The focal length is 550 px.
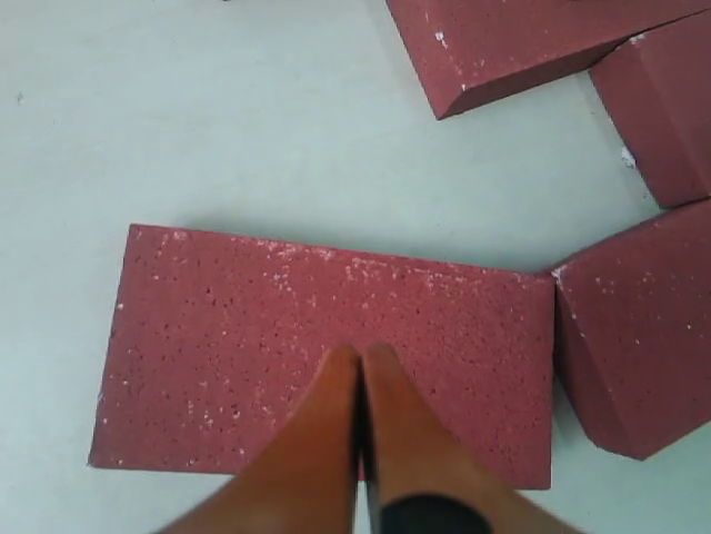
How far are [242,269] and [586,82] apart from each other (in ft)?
0.957

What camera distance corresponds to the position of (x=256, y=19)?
369mm

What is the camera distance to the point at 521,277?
31.9 centimetres

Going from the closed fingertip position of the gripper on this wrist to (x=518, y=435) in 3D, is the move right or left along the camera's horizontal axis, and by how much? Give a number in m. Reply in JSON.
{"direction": "right", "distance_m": 0.088}

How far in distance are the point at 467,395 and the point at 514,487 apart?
0.055 meters

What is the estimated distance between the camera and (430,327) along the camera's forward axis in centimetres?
30.2

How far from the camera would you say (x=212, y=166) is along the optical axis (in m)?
0.346

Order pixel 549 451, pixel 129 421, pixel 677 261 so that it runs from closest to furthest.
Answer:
pixel 129 421 → pixel 549 451 → pixel 677 261

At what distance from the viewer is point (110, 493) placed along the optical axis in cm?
30.2

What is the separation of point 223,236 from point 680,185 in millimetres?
300

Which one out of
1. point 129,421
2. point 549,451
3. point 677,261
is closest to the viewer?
point 129,421

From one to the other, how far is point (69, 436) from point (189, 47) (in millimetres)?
244

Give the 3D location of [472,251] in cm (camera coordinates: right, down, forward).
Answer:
(8.0, 0.7, 36.8)

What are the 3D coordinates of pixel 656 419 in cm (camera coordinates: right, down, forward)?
(17.2, 10.1, 31.5)

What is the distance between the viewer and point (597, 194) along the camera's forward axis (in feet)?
1.295

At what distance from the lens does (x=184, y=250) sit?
0.929 feet

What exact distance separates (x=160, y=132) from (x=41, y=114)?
6.8 cm

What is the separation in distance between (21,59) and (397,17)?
24.0 cm

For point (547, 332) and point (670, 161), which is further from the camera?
point (670, 161)

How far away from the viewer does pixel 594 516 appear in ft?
1.156

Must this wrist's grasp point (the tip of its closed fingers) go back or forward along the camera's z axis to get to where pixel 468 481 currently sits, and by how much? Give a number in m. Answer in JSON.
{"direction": "back", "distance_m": 0.051}

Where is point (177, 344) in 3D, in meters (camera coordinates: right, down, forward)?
(-0.088, 0.051, 0.275)

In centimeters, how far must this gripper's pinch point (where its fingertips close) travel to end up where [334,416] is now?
3.4

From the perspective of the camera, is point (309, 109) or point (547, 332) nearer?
point (547, 332)

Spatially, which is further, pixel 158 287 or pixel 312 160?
pixel 312 160

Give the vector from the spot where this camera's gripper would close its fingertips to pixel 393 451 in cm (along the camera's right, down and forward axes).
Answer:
(0.4, -0.3, -4.3)

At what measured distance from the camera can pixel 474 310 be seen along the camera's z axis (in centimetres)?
30.9
